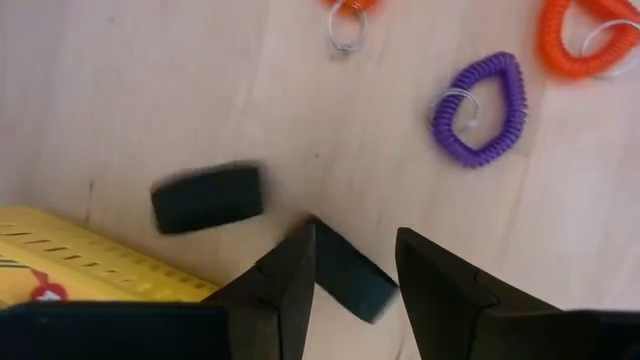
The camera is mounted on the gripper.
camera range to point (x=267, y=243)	6.9 inches
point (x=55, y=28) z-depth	6.8 inches
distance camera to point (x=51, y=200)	6.7 inches
